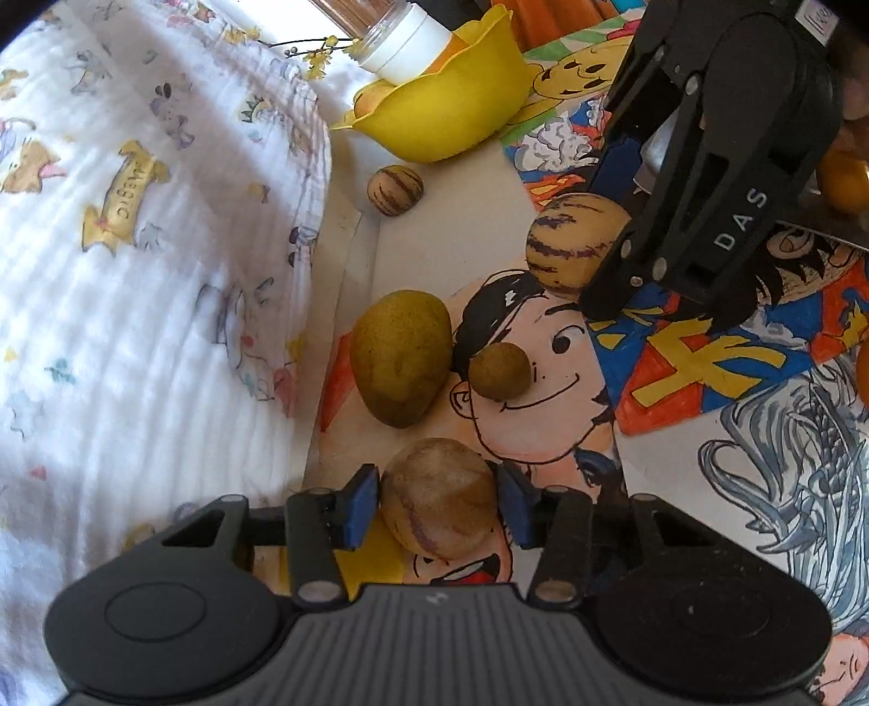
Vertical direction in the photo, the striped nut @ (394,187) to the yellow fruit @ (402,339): down.
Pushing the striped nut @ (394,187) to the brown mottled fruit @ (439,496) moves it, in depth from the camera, closer
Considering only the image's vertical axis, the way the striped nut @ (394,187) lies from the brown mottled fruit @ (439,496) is up.
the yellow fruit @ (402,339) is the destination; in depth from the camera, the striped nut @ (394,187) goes closer
